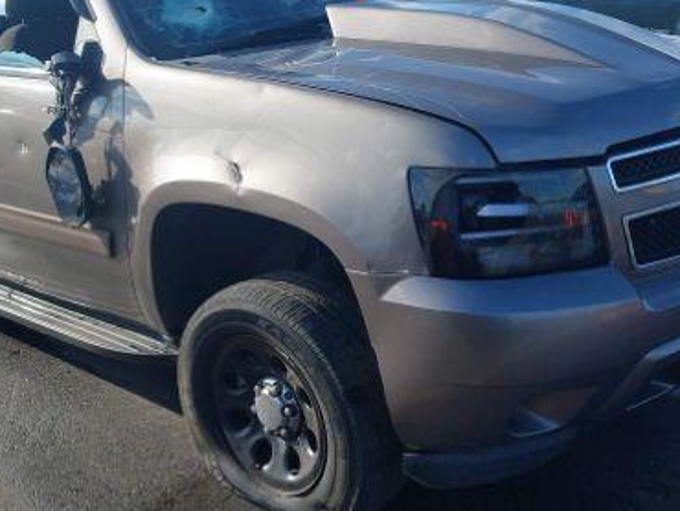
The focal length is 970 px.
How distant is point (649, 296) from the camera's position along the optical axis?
260cm

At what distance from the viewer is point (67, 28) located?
12.0ft

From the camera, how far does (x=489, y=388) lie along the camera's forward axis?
250cm

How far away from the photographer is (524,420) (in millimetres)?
2603

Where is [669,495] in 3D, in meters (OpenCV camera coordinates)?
(1.07, 0.77, 3.23)

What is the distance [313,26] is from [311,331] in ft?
4.96

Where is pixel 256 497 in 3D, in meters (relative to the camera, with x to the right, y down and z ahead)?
(-0.27, 0.78, 3.18)

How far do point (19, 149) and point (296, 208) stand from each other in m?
1.51

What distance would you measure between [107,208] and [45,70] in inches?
25.9

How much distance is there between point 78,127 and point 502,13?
155cm

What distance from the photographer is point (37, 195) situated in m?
3.64

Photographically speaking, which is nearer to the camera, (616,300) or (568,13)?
(616,300)

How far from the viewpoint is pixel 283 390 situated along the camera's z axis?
3020mm

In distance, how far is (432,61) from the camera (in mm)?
3074

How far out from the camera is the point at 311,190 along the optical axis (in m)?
2.66

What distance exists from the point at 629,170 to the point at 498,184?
15.5 inches

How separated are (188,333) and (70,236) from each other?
74 centimetres

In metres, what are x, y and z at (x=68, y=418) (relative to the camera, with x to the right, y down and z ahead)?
(-1.10, 0.66, 3.96)

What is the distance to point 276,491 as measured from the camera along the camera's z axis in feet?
10.3

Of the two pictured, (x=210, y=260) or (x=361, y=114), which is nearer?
(x=361, y=114)
